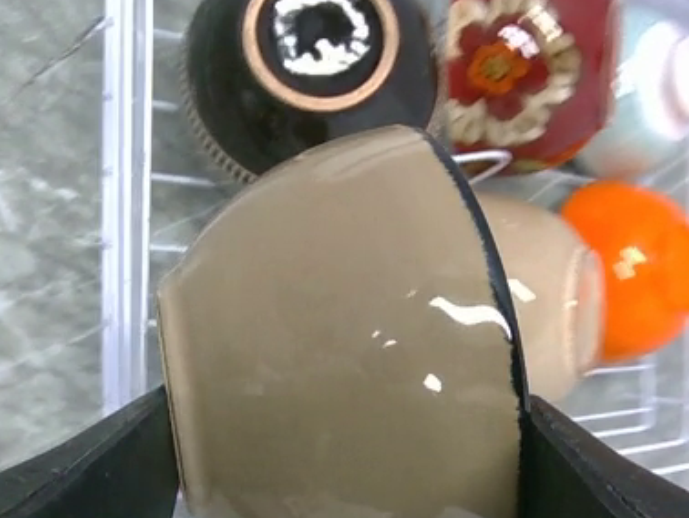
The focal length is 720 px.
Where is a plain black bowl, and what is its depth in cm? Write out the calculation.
Position in the image: (310, 41)
Edge pixels: (182, 87), (427, 16)
Size in the image = sqrt((427 - 182)^2 + (87 - 16)^2) = 255 px
Real size: about 9.5 cm
Depth = focal length * real size / size in the image = 720 * 9.5 / 255 = 26.8 cm
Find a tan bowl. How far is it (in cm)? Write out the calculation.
Position in the image: (343, 358)
Edge pixels: (171, 404), (521, 350)
Size in the image = sqrt((521 - 171)^2 + (404 - 350)^2) = 354 px
Real size: about 6.7 cm
Depth = focal length * real size / size in the image = 720 * 6.7 / 354 = 13.6 cm
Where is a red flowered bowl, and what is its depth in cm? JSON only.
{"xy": [533, 22], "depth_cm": 29.3}
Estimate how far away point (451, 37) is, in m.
0.30
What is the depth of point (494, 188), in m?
0.43
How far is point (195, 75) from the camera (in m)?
0.26
